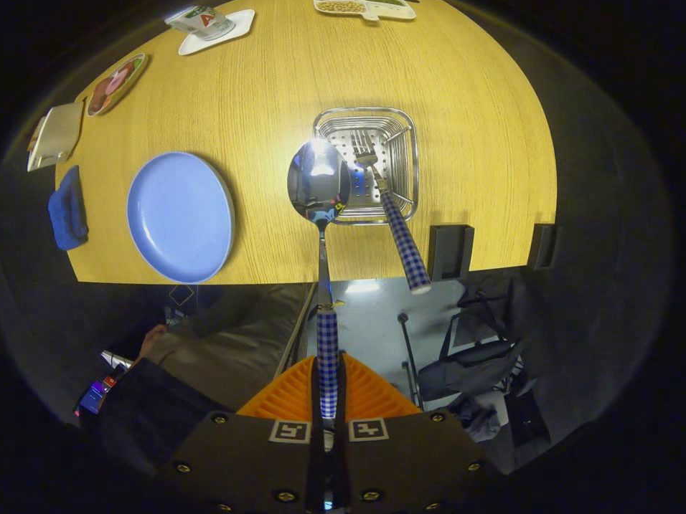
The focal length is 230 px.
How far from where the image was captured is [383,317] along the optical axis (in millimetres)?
1274

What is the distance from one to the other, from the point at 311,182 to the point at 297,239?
0.152 m

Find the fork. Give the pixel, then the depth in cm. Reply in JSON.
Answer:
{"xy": [390, 213], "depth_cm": 16.9}

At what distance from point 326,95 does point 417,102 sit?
0.108 meters

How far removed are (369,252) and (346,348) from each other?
1266 millimetres

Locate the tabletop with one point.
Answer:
(297, 77)

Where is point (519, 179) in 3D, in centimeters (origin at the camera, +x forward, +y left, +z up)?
(24.2, -24.8, 12.6)

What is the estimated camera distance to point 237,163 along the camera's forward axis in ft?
0.836

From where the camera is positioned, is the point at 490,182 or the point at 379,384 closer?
the point at 379,384

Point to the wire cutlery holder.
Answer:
[413,153]

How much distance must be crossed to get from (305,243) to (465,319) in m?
1.254

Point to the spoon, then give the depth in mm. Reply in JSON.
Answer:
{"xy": [318, 184], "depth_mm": 151}

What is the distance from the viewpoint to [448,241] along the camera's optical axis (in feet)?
0.900

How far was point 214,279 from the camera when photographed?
321 millimetres

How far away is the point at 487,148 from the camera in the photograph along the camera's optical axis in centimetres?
23.0

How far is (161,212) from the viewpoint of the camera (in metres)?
0.274

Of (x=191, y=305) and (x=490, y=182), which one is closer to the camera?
(x=490, y=182)

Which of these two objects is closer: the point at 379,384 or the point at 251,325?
the point at 379,384

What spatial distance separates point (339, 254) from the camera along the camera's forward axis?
302 millimetres

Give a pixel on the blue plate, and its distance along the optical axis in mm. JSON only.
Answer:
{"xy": [179, 217], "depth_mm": 280}

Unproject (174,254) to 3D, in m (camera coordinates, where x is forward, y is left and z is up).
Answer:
(0.300, 0.263, 0.007)

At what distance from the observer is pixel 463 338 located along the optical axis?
1197 mm
